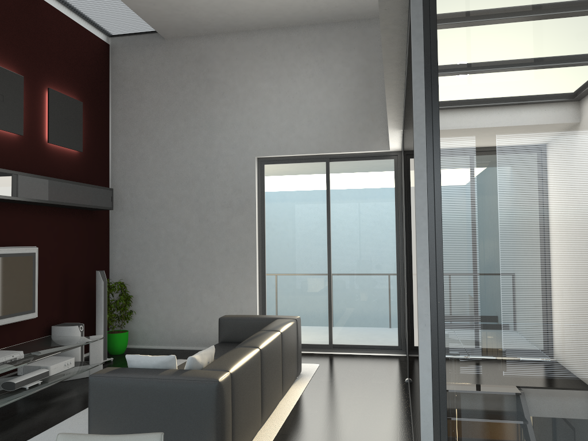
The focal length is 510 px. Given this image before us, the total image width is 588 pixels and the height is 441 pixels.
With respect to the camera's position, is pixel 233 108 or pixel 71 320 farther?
pixel 233 108

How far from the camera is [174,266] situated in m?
7.31

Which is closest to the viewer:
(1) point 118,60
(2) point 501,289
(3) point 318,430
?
(2) point 501,289

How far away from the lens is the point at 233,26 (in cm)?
707

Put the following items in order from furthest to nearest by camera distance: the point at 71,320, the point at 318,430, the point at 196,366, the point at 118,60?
the point at 118,60 → the point at 71,320 → the point at 318,430 → the point at 196,366

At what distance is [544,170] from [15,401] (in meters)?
5.07

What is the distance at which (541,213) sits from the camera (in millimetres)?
2137

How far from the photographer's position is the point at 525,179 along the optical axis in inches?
84.8

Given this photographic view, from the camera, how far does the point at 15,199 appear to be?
5266 mm

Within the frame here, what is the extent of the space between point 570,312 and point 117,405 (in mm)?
2672

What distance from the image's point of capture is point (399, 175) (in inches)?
269

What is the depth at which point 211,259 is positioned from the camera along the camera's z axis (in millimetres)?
7204

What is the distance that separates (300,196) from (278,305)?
5.08ft

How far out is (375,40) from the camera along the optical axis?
270 inches

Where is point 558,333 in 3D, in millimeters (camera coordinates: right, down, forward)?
(1095, 467, 2109)

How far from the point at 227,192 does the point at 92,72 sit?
2.55 metres

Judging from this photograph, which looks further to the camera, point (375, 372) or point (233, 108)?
point (233, 108)

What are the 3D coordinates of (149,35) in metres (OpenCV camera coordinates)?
(-2.13, -2.73, 7.52)

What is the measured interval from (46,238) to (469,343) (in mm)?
5498

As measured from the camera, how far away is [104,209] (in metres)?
6.89

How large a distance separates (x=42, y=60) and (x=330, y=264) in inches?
175

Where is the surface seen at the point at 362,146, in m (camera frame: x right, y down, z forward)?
(0.91, -1.00, 6.84)

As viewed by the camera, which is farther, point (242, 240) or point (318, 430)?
point (242, 240)
